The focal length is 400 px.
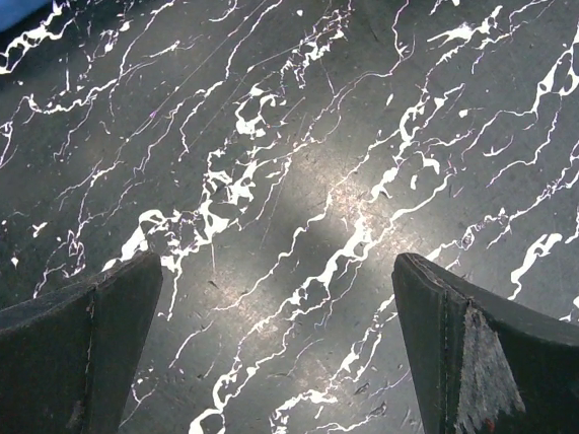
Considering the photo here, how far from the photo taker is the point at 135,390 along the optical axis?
33.0cm

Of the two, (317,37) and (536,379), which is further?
(317,37)

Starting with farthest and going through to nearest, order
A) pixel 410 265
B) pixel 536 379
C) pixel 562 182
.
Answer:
1. pixel 562 182
2. pixel 410 265
3. pixel 536 379

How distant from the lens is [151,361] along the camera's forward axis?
1.080 feet

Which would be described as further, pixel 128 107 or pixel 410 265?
pixel 128 107

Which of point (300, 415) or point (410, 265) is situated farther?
point (300, 415)

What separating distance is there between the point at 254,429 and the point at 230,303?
10.4cm

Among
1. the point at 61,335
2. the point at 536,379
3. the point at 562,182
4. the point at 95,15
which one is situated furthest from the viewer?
the point at 95,15

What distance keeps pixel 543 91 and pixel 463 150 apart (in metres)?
0.078

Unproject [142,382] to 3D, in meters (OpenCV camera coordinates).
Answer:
(-0.121, 0.137, 0.330)

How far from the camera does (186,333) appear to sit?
0.327 metres

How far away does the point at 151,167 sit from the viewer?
32.9 cm

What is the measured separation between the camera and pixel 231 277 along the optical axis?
32.5 centimetres

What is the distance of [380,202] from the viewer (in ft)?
1.040

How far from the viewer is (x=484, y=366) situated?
0.263ft

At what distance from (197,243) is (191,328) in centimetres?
6.9

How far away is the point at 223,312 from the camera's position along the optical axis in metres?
0.325

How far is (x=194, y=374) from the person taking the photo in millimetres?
327

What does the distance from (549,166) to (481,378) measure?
0.950 ft

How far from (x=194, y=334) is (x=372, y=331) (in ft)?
0.474

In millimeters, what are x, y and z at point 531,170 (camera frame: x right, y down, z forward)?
(192, -36, 309)

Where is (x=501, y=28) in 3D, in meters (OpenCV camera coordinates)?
(0.170, -0.150, 0.312)

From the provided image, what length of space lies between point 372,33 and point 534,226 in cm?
20.1
